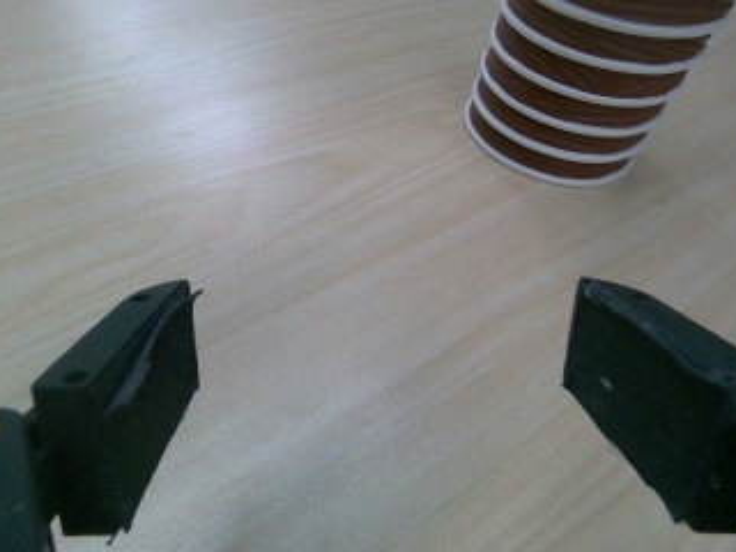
Operator: Now determine: point column 431, row 77 or point column 589, row 242, which is farther from the camera?
Robot: point column 431, row 77
Operator: Now determine: point column 219, row 403 or point column 5, row 40, which is farther from the camera?
Robot: point column 5, row 40
Operator: Now determine: point column 730, row 192 or point column 58, row 235, which is farther from the camera?
Robot: point column 730, row 192
Operator: What's the distance to point column 504, row 146 from the camera position in inches?
Robot: 10 inches
